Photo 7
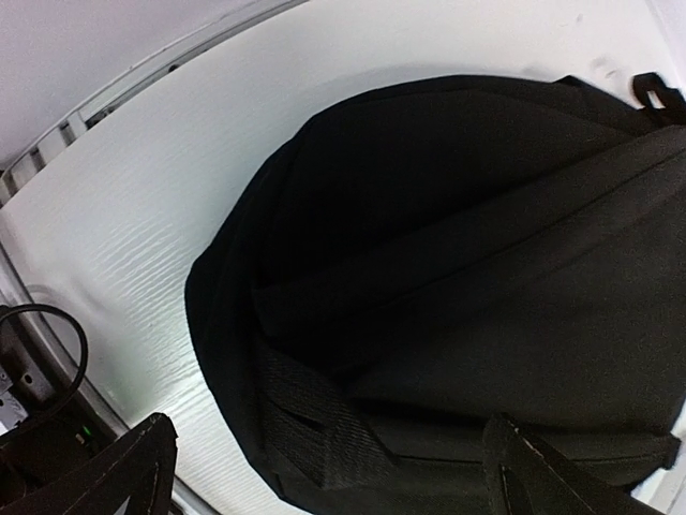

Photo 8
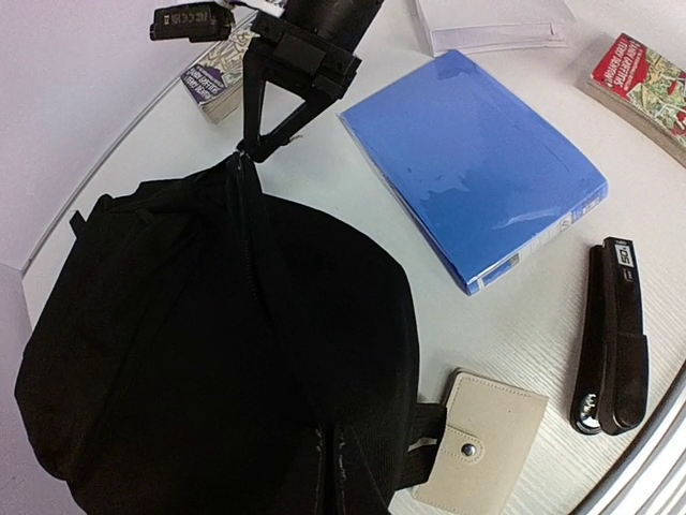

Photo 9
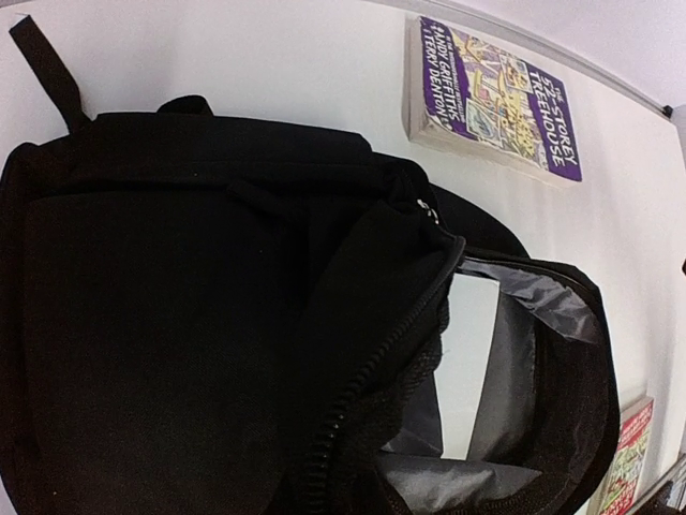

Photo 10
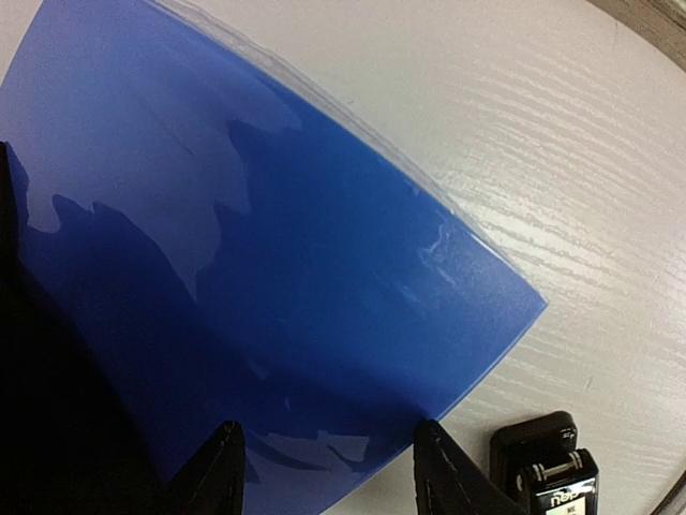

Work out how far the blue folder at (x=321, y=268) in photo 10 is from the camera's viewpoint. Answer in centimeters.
Around 11 centimeters
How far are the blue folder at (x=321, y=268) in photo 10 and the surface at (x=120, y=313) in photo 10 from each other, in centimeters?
Around 8 centimeters
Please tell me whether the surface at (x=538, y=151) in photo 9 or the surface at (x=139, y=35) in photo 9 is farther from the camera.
The surface at (x=538, y=151) in photo 9
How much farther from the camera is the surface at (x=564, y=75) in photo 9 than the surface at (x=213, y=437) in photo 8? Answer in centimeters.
17 centimeters
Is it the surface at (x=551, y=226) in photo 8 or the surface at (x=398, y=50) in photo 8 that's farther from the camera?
The surface at (x=398, y=50) in photo 8
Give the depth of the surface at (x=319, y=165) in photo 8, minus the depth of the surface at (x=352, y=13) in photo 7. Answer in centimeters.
15 centimeters
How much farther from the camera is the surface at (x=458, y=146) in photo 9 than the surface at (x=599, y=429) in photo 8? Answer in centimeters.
8 centimeters
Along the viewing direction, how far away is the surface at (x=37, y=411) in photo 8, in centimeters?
Around 22 centimeters
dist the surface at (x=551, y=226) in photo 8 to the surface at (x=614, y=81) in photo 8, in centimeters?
Around 19 centimeters
